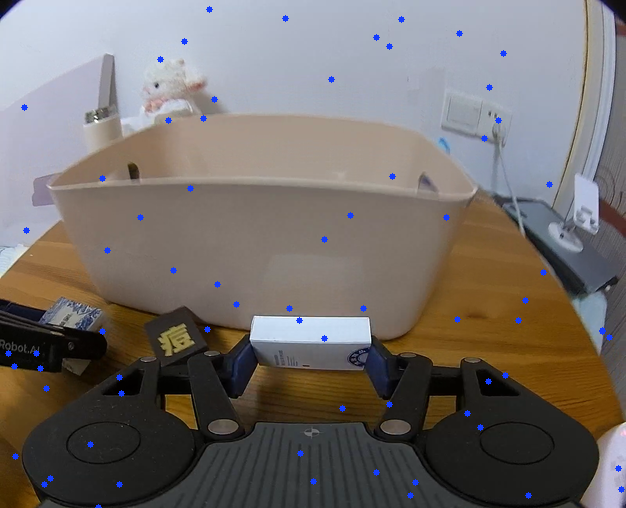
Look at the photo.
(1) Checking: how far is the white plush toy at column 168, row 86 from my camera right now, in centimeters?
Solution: 41.8 cm.
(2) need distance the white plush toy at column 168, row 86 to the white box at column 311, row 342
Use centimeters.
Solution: Roughly 56.0 cm.
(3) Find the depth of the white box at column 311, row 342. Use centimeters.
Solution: It's about 11.8 cm away.
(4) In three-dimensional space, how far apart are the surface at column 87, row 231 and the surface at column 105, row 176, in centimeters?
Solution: That's roughly 10.3 cm.
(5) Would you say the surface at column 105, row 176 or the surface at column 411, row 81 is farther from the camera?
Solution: The farther one is the surface at column 411, row 81.
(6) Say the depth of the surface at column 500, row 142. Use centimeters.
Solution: About 51.4 cm.
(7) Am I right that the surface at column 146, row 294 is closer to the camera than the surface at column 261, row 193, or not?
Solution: No.
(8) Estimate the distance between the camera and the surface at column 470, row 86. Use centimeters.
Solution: It's 45.8 cm away.
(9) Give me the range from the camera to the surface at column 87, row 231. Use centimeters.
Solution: I'd estimate 14.6 cm.
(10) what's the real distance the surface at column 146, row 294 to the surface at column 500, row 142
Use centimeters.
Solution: Straight line: 70.8 cm.
